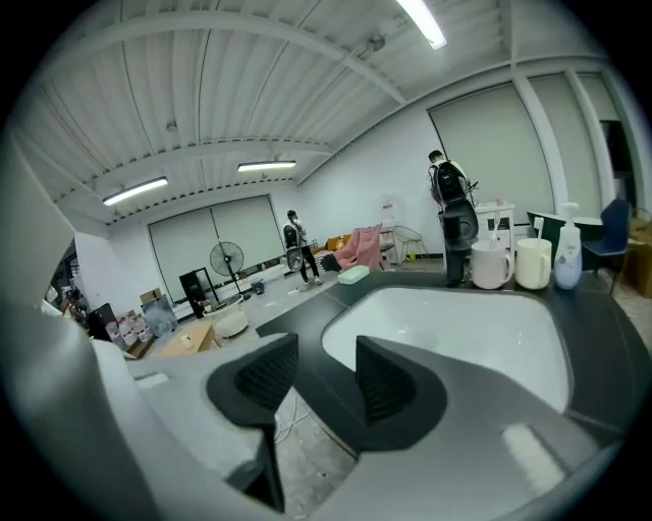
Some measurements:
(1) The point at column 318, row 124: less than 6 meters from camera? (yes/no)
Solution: yes
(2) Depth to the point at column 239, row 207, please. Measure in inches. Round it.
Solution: 152 inches
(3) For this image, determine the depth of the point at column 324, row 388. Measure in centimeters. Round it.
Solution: 20 centimeters
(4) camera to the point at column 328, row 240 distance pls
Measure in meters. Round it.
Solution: 4.33 meters
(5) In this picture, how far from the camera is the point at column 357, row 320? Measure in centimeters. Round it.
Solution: 37 centimeters
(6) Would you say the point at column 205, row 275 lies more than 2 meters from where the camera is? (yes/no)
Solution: yes
